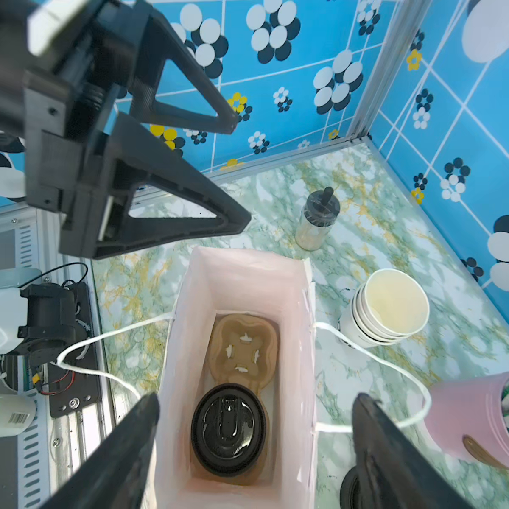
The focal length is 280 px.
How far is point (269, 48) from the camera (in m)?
0.537
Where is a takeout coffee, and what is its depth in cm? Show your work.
Pixel: (228, 429)
Edges: (191, 430), (267, 430)
Span in the image = 267 - 191 = 76 px
Physical span ~ 8.8 cm
Distance from the camera = focal length * physical span / span in the image = 280 * 8.8 / 76 = 32.4 cm
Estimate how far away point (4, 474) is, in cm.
39.9
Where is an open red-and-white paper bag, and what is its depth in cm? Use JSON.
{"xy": [241, 272], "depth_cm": 33.7}
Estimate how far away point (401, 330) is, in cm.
38.5
